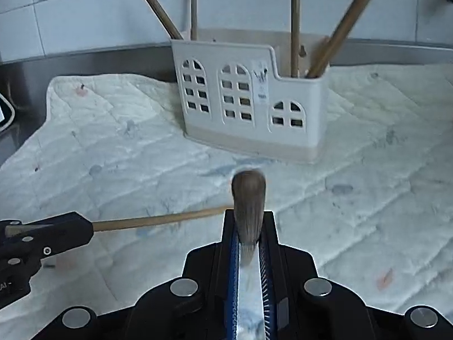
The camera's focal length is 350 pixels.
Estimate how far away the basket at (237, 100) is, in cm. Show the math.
Physical size: about 15.4 cm
Edge pixels: (244, 152), (251, 31)
Size in pixels = sqrt((251 - 244)^2 + (152 - 31)^2) = 121 px
Distance from the camera = focal length * physical size / size in pixels = 350 * 15.4 / 121 = 44.5 cm
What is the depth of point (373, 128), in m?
0.466
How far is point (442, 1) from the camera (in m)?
0.417
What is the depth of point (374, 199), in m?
0.340
